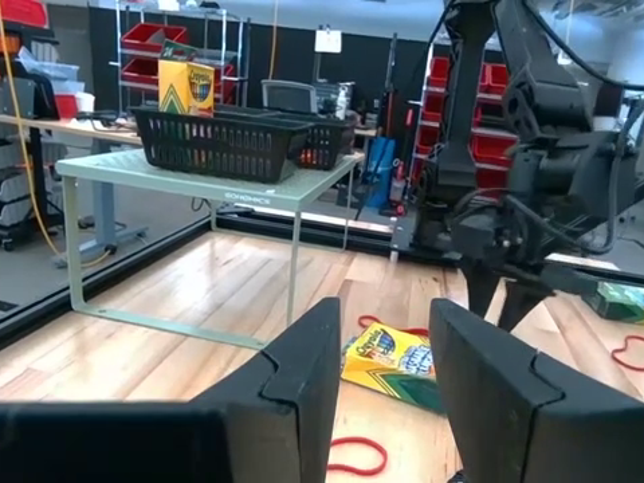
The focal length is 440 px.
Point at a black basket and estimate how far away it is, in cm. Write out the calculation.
Pixel: (227, 146)
Opposite edges: (217, 174), (222, 115)
Span in the image = √((222 − 217)² + (174 − 115)²) = 59 px
Real span ≈ 5.5 cm
Distance from the camera = focal length × real span / span in the image = 440 × 5.5 / 59 = 41.0 cm
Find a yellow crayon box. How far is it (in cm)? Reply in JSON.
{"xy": [388, 362], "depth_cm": 37.8}
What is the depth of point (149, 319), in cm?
43.9
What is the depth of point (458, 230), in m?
0.442
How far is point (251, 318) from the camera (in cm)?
46.9
